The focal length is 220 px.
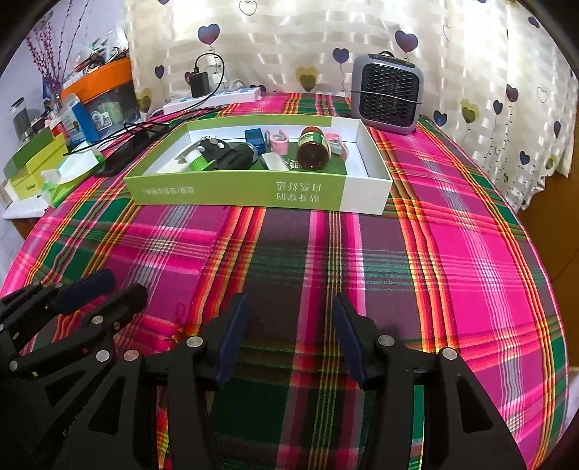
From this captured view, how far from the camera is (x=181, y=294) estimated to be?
0.130 metres

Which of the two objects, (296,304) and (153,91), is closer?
(296,304)

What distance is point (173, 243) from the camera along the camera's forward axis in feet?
0.520

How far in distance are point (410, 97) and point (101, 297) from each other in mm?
451

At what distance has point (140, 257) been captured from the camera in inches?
5.90

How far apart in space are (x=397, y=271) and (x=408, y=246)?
2.7 centimetres

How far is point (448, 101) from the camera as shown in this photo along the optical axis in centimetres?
39.3

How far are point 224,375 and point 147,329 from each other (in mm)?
81

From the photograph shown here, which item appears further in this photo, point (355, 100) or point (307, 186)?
point (355, 100)

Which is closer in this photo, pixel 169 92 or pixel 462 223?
pixel 462 223

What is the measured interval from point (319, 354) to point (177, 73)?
74.4cm

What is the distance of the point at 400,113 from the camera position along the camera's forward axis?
0.911ft

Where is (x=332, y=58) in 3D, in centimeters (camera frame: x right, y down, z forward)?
(11.1, -46.4, 41.0)

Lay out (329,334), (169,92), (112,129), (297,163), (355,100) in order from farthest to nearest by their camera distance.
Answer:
(169,92) > (112,129) > (355,100) > (297,163) > (329,334)

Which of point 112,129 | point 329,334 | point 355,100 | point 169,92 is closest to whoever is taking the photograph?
point 329,334

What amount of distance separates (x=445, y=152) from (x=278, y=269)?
35.1 cm

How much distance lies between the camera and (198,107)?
1.459ft

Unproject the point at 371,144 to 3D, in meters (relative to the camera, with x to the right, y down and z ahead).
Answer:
(0.086, -0.100, 0.202)

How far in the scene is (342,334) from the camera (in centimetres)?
9.3

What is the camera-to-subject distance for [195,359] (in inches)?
2.61

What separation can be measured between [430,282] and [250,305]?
0.402ft

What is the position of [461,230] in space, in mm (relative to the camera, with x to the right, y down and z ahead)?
(164, -11, 164)

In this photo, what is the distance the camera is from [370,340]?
0.250 ft
